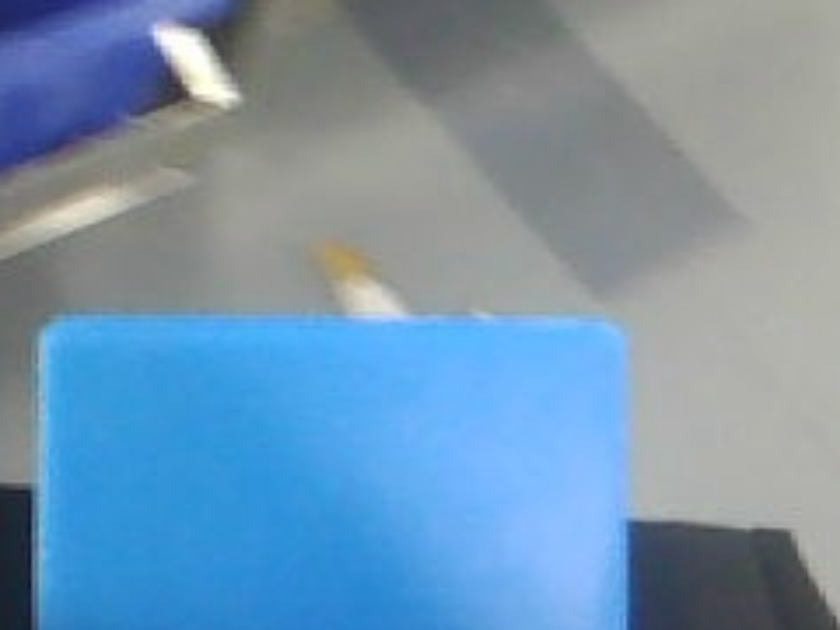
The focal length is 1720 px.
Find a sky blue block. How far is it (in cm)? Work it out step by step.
Pixel: (337, 565)
Edges: (40, 624), (624, 624)
Apparent span = 624 - 40 = 584 px
Real span ≈ 3.6 cm
Depth = focal length · real span / apparent span = 1720 · 3.6 / 584 = 10.6 cm
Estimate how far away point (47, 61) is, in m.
0.960
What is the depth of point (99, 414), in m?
0.106
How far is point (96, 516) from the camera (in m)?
0.105
